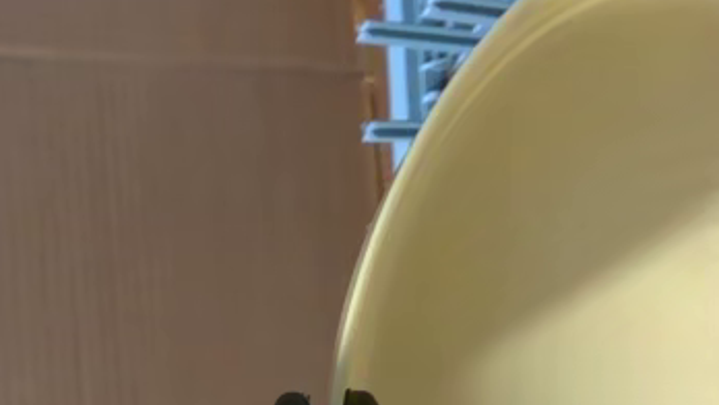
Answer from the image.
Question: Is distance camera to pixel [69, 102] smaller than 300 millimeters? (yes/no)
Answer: no

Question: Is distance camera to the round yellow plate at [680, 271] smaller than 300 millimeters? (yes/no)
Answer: yes

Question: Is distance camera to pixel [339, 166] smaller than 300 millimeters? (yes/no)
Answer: no

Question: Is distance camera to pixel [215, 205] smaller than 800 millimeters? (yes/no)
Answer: yes

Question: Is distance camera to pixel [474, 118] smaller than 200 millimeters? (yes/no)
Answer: yes

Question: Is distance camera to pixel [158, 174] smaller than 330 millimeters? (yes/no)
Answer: no

